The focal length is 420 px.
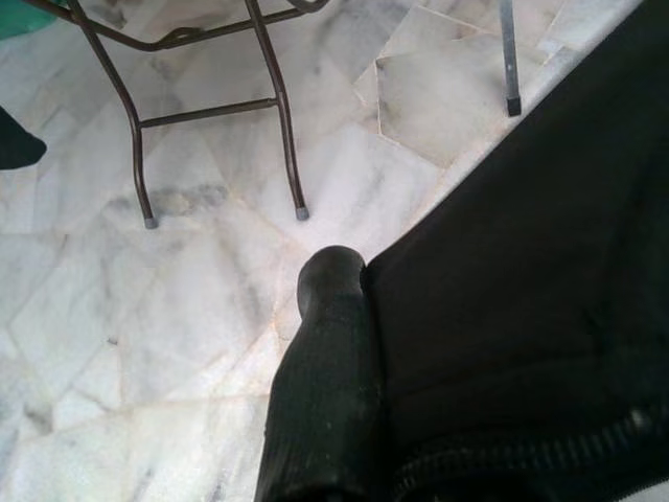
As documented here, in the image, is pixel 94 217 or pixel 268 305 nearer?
pixel 268 305

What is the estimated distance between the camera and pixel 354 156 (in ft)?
2.834

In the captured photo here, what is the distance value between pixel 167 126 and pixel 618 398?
3.962 feet

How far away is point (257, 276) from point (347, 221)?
221 mm

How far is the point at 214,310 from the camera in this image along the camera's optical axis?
0.889m

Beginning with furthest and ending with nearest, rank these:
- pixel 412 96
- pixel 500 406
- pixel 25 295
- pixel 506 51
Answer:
1. pixel 25 295
2. pixel 412 96
3. pixel 506 51
4. pixel 500 406

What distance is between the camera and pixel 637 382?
116 mm

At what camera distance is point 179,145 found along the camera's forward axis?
1.089m

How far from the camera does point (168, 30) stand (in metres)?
1.257

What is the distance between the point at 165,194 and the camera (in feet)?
3.448

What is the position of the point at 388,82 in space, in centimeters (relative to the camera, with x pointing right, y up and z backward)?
(11.2, 37.1, -89.4)

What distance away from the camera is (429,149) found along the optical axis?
2.656ft

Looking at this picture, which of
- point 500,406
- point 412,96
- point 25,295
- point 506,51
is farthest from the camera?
point 25,295

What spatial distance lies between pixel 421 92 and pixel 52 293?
1026mm

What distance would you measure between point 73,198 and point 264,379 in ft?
2.683

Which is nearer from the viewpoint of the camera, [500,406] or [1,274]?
[500,406]

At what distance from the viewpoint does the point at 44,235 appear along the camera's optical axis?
1.164m

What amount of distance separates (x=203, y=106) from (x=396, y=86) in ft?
1.707

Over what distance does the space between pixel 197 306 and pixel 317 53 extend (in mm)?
652

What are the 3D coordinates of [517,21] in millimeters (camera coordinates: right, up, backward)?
(367, 472, -838)

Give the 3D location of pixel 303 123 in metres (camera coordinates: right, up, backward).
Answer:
(-0.073, 0.295, -0.938)

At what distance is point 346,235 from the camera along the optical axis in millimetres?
820

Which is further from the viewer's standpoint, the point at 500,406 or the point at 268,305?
the point at 268,305
